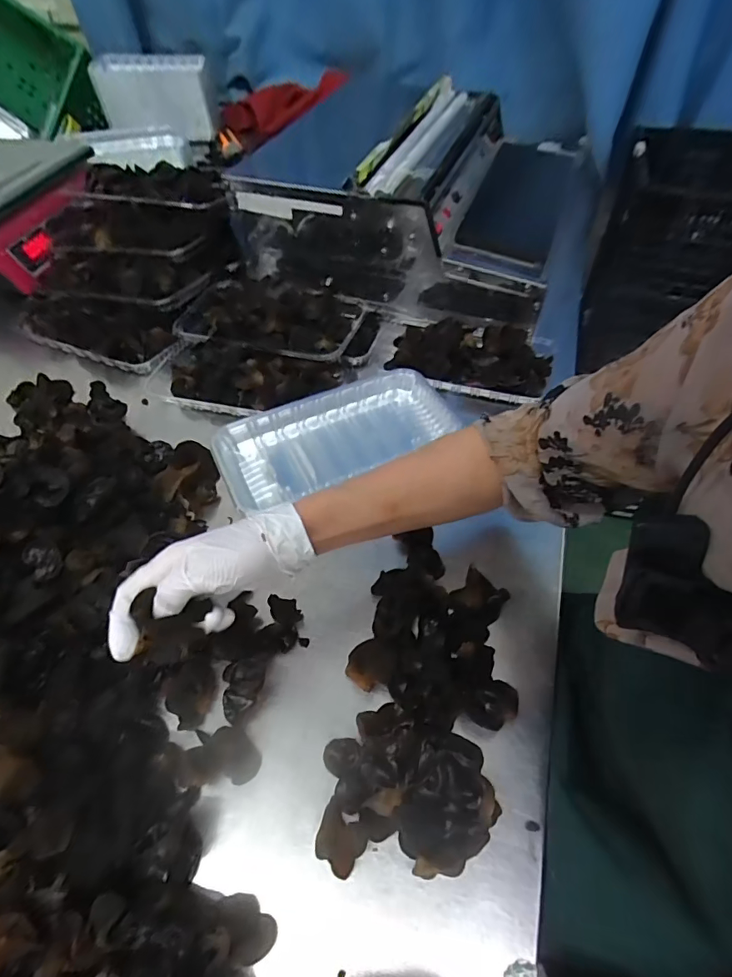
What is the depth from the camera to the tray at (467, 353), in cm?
60.9
